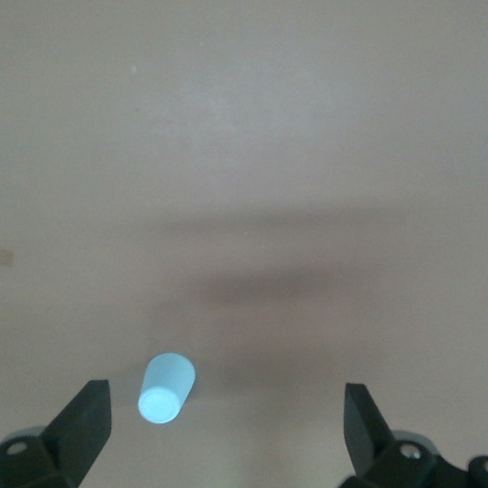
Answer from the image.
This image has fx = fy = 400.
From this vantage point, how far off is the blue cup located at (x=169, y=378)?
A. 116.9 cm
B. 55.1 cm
B.
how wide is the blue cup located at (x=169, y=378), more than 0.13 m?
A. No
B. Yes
A.
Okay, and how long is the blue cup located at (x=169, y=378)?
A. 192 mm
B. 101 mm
B.
